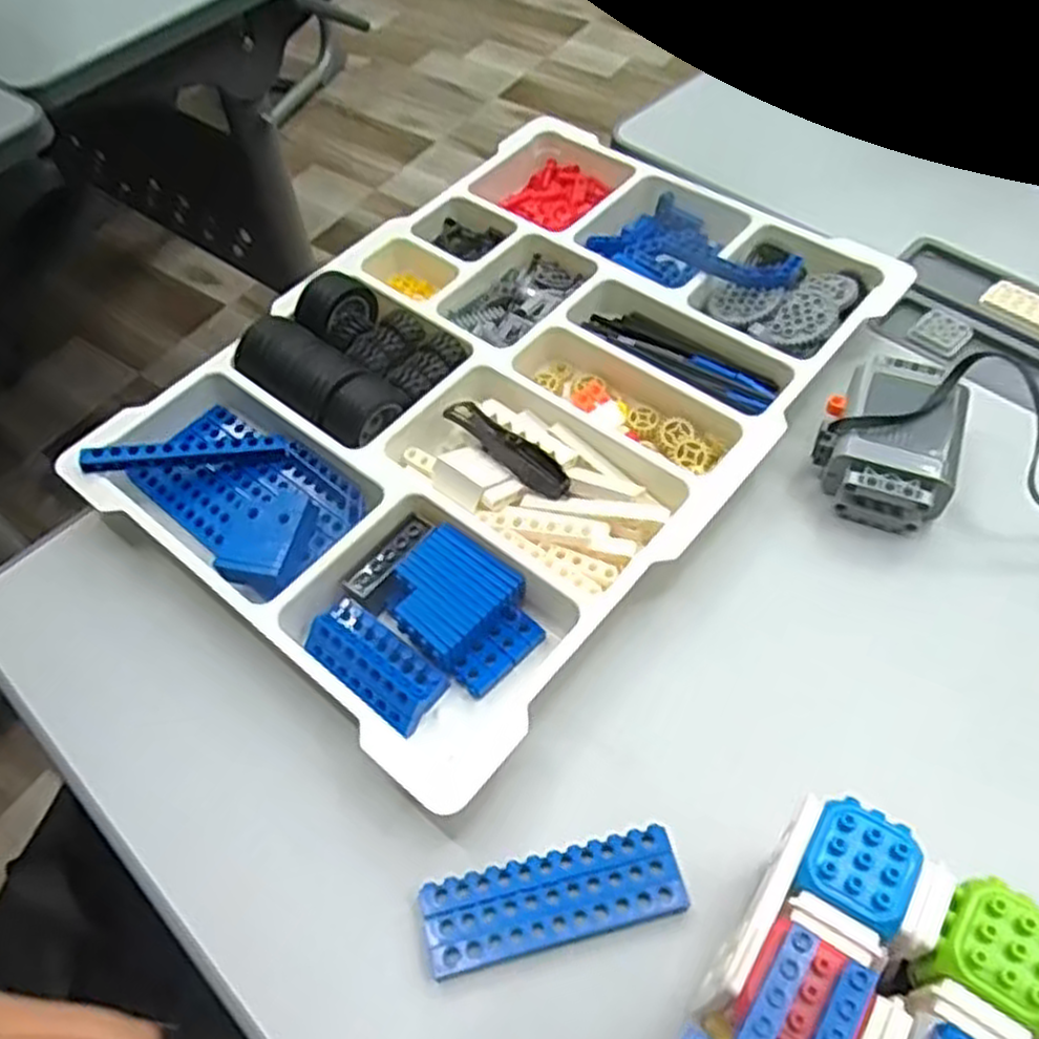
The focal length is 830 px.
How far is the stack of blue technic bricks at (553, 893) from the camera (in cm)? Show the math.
Opposite edges: (422, 936), (678, 863)
True size: about 9.9 cm
Size in pixels = sqrt((678 - 422)^2 + (936 - 863)^2) = 266 px
Distance from the camera = focal length * true size / size in pixels = 830 * 9.9 / 266 = 30.9 cm
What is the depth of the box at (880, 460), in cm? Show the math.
Opposite edges: (887, 355), (889, 532)
True size: about 8.6 cm
Size in pixels = sqrt((889 - 887)^2 + (532 - 355)^2) = 177 px
Distance from the camera = focal length * true size / size in pixels = 830 * 8.6 / 177 = 40.3 cm
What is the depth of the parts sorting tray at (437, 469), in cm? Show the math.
Opposite edges: (895, 258), (419, 804)
True size: about 38.2 cm
Size in pixels = sqrt((895 - 419)^2 + (804 - 258)^2) = 724 px
Distance from the camera = focal length * true size / size in pixels = 830 * 38.2 / 724 = 43.8 cm
